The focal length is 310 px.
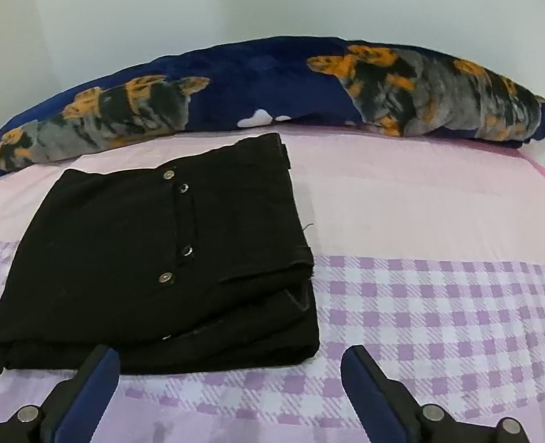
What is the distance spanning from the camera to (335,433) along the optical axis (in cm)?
15.0

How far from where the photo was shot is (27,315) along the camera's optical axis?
18.7 centimetres

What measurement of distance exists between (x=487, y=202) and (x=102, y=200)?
0.429m

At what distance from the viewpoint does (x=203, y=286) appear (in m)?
0.187

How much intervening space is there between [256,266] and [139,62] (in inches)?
19.55

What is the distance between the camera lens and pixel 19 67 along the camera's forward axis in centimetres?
45.0

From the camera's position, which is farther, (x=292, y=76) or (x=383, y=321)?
(x=292, y=76)

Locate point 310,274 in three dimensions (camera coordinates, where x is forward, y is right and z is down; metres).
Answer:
(0.181, 0.023, 0.031)

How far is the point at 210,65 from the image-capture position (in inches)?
15.32

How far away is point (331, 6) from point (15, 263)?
0.562 m

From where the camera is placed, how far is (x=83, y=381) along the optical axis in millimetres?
73

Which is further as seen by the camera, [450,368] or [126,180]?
[126,180]

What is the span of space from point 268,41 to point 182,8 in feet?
0.586

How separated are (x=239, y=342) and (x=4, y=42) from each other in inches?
29.73

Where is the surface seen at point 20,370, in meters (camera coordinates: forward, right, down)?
(0.166, -0.198, 0.113)

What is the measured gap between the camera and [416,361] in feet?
0.602

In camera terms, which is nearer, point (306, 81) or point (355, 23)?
point (306, 81)

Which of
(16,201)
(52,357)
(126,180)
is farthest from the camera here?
(16,201)

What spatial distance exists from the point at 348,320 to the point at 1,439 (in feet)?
0.690

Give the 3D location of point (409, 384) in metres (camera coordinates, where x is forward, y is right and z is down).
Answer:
(0.171, 0.094, 0.102)

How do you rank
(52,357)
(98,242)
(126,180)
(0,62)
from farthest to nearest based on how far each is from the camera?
1. (0,62)
2. (126,180)
3. (98,242)
4. (52,357)

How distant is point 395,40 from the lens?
0.449 meters

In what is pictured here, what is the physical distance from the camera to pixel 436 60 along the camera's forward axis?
369 mm
